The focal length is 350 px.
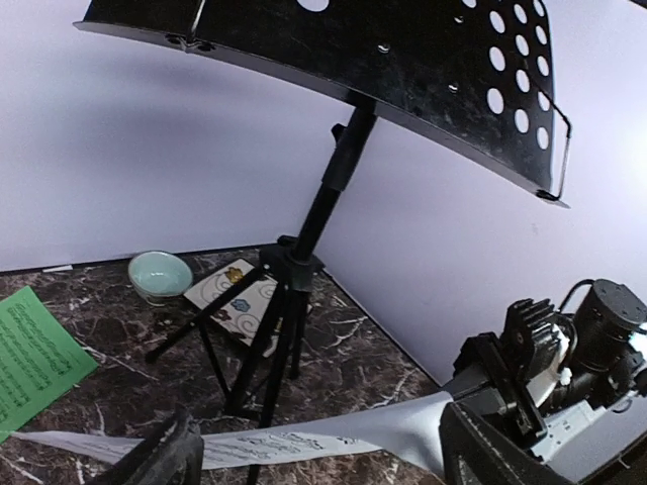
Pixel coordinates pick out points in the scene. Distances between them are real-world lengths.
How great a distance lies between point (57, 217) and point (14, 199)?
0.091m

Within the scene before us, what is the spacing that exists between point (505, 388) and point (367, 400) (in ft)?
1.442

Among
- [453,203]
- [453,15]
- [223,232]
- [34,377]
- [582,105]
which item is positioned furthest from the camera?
[223,232]

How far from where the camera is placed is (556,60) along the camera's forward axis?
52.1cm

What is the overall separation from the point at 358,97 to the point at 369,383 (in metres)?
0.577

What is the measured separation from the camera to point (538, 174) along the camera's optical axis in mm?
278

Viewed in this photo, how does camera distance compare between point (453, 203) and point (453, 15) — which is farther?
point (453, 203)

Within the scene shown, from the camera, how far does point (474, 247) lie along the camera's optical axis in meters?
0.707

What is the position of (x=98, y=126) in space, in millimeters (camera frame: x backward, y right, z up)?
(-471, -355, 192)

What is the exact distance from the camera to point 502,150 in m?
0.249

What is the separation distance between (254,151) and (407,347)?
1.979ft

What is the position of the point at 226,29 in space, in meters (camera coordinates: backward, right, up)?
(-0.148, -0.044, 0.108)

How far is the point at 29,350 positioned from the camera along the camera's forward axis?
38.2cm

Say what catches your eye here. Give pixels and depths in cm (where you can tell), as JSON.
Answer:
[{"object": "small bowl", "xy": [160, 276], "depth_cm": 60.4}, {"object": "patterned tile", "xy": [238, 298]}]

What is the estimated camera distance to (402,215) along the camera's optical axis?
2.737ft

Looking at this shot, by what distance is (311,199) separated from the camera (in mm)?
953

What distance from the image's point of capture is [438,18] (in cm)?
20.8

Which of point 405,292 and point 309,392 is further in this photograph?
point 405,292
